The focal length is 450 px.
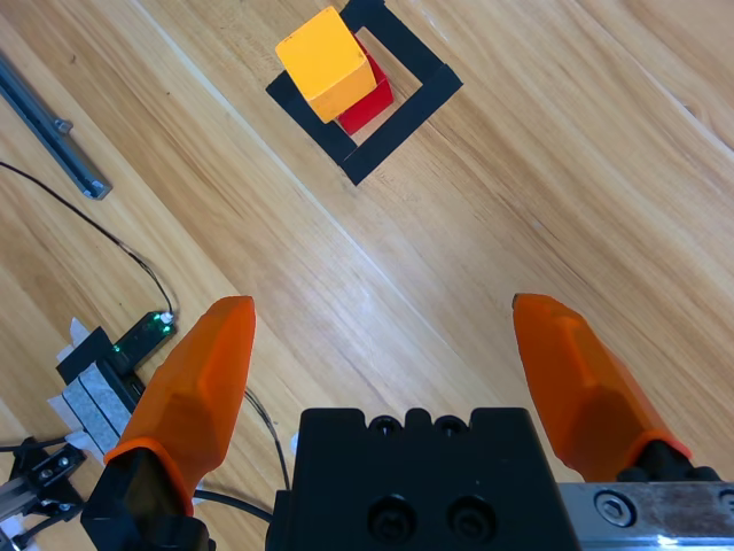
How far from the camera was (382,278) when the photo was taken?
1.064 ft

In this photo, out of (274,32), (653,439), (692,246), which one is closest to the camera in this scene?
(653,439)

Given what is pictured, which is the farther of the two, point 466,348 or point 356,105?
point 466,348

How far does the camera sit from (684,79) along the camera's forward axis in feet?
0.940

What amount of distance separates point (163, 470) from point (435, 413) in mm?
256

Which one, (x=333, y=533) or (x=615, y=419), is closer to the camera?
(x=333, y=533)

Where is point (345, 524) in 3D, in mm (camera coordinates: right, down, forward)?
(-3, 34, 63)

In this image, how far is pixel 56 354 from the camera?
0.371 meters

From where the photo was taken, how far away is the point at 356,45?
242 millimetres

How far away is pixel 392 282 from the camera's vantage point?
0.323 m

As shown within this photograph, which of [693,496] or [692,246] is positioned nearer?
[693,496]

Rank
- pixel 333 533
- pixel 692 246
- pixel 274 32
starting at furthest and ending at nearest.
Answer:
pixel 274 32 > pixel 692 246 > pixel 333 533

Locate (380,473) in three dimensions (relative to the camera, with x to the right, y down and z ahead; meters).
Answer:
(0.002, 0.030, 0.071)

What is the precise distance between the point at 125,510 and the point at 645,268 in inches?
12.52

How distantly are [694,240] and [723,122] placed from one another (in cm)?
7.6

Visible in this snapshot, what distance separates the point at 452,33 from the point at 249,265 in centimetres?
22.1

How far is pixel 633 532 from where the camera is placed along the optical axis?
70 millimetres

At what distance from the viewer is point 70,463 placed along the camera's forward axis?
0.364m

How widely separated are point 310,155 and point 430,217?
0.327 feet

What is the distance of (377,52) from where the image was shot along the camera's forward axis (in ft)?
1.050

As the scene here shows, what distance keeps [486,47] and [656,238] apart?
0.171m

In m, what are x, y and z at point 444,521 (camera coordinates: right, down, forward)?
(0.011, 0.034, 0.064)

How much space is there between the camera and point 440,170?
31.5 centimetres
